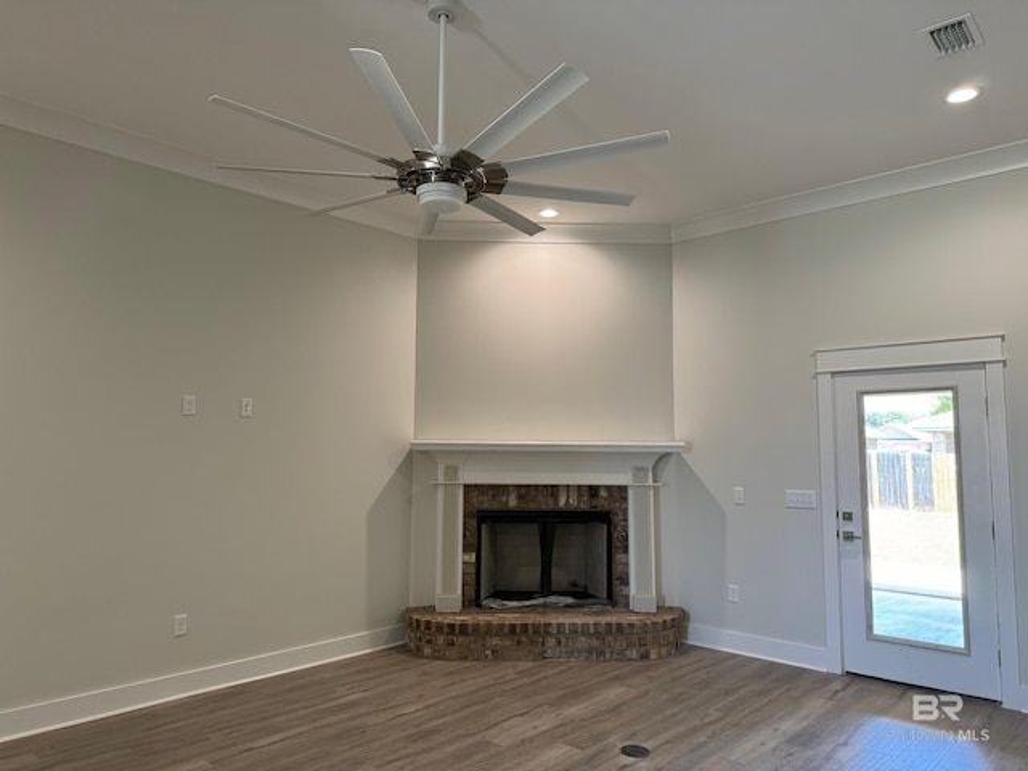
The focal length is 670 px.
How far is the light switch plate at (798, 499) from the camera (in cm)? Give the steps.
Edges: (784, 499), (816, 499)
Real size ≈ 21.7 cm
Size in the image = 816 - 784 = 32 px
Depth = focal length · real size / size in the image = 670 · 21.7 / 32 = 454.3 cm
